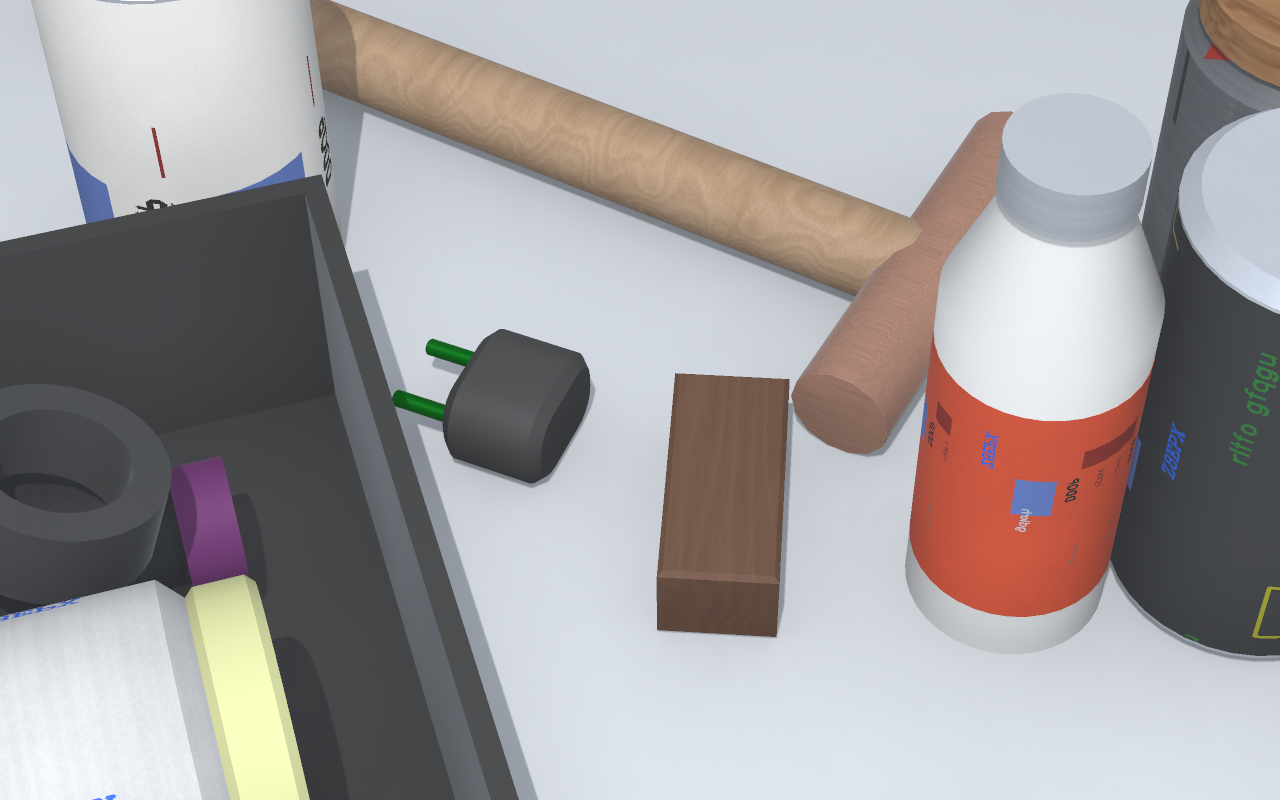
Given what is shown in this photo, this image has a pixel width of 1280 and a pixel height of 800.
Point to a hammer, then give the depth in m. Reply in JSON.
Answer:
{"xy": [700, 202], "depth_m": 0.658}

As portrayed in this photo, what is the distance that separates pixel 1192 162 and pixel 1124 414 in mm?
55

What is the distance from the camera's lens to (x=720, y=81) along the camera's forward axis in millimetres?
719

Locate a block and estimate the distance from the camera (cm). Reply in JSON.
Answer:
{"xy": [723, 506], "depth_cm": 58.4}

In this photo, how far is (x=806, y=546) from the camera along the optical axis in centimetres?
60.6

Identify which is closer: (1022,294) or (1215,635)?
(1022,294)

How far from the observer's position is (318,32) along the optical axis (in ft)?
2.290

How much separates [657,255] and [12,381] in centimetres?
17.7

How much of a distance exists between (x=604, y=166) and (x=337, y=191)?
0.078m

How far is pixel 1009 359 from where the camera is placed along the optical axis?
51.1 centimetres

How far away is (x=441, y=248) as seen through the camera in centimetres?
67.5

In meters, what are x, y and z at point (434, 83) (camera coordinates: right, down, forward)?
(-0.057, -0.088, 0.685)

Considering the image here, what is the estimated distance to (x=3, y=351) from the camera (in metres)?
0.590

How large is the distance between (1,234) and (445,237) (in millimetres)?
123

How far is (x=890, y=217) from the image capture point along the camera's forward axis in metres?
0.645

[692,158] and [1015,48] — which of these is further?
[1015,48]

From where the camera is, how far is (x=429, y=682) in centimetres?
55.1

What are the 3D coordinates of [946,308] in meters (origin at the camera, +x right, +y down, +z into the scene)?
(0.065, -0.019, 0.521)

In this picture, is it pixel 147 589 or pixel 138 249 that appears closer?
pixel 147 589
